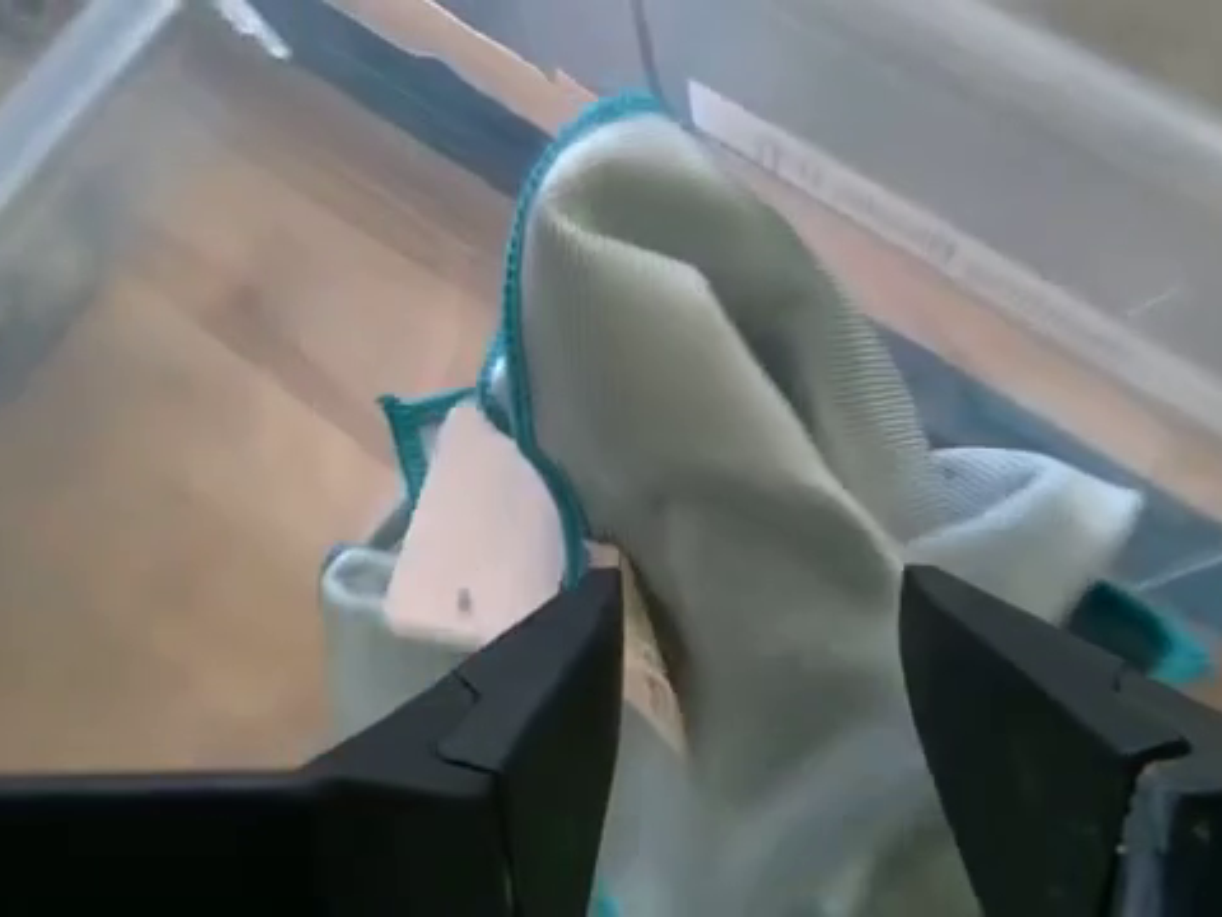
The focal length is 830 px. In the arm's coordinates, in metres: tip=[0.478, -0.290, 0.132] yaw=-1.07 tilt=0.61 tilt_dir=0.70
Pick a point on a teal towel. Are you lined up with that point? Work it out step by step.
Teal towel: at (719, 485)
Going straight down, the gripper lands at: (779, 605)
Offset right in the picture ~ -0.008 m
Offset up in the picture ~ 0.018 m
Picture right, in the arm's axes = (cos(yaw), sin(yaw)) = (cos(-1.07), sin(-1.07)) = (0.480, -0.877)
Picture up, in the arm's axes = (-sin(yaw), cos(yaw)) = (0.877, 0.480)
Move = offset right * picture right + offset up * picture up = -0.008 * (0.480, -0.877) + 0.018 * (0.877, 0.480) = (0.012, 0.016) m
Goal = tip + move = (0.478, -0.290) + (0.012, 0.016) = (0.490, -0.274) m
Length of the move = sqrt(0.012**2 + 0.016**2) = 0.02000 m
Lined up (within 0.02 m)? 0.02000 >= 0.02, so no
